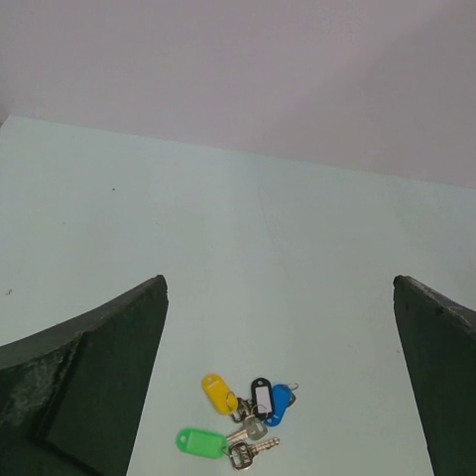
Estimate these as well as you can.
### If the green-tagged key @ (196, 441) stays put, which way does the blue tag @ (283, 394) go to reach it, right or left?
left

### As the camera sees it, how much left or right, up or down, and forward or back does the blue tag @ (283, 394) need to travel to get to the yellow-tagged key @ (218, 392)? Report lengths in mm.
67 left / 11 up / 22 back

